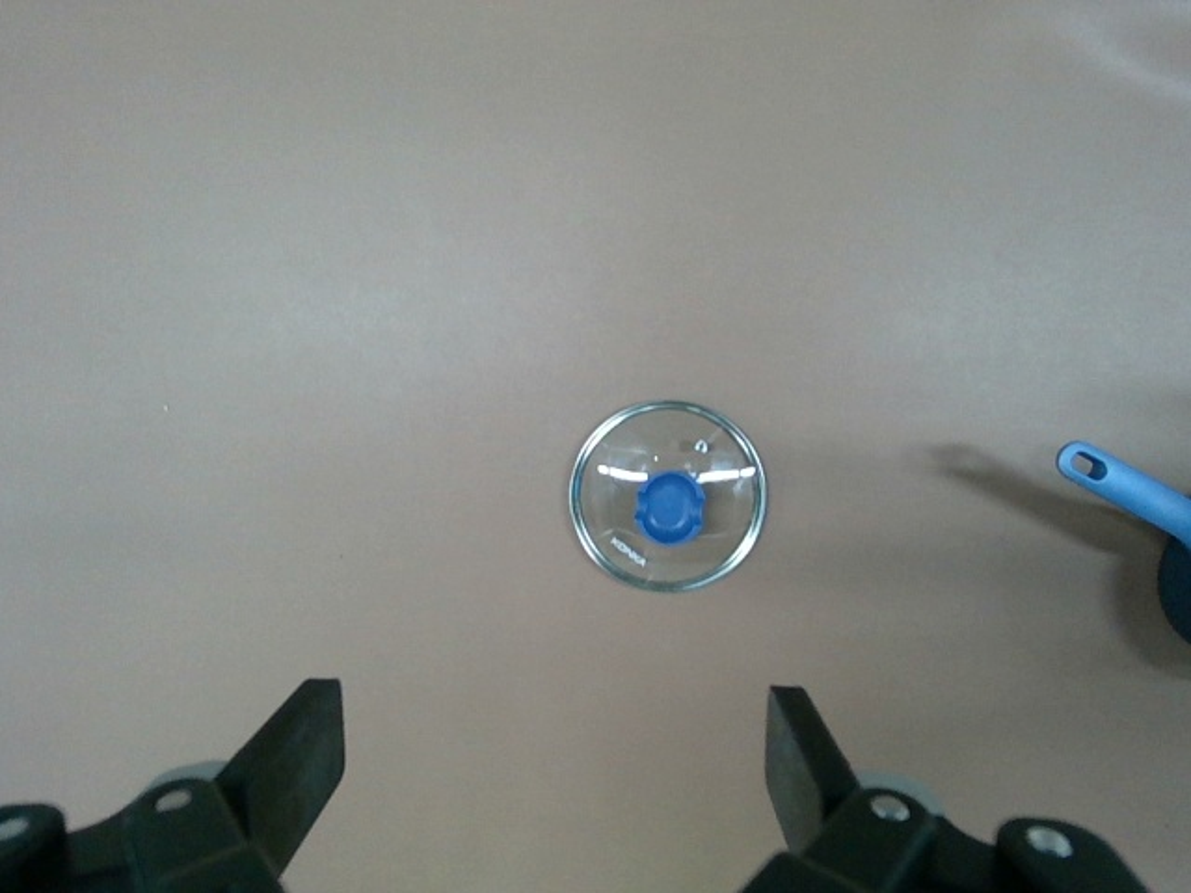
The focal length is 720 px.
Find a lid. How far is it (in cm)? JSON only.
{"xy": [667, 479], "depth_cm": 58.6}
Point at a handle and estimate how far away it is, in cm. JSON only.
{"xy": [1106, 475], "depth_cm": 53.0}
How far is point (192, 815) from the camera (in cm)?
10.2
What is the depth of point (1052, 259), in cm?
61.3
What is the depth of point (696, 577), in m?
0.651
